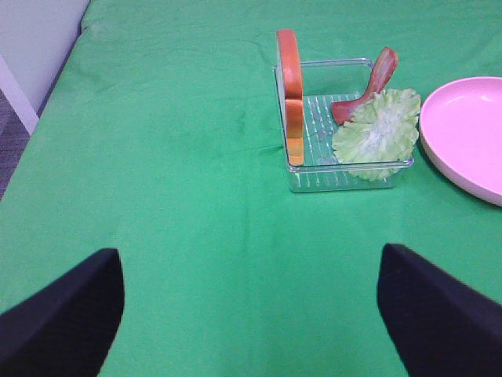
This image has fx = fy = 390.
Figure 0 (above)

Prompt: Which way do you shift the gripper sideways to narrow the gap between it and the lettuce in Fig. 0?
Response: right

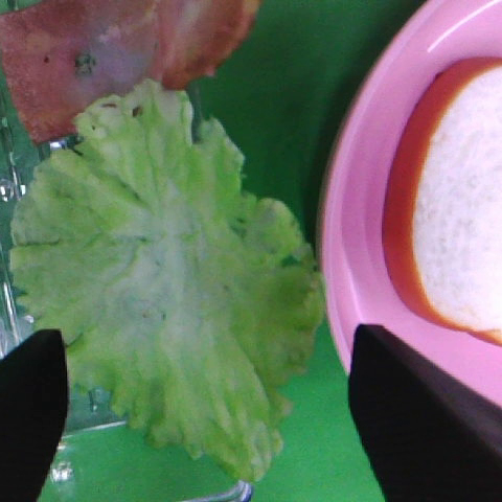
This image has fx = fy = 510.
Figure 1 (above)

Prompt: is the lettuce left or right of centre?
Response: left

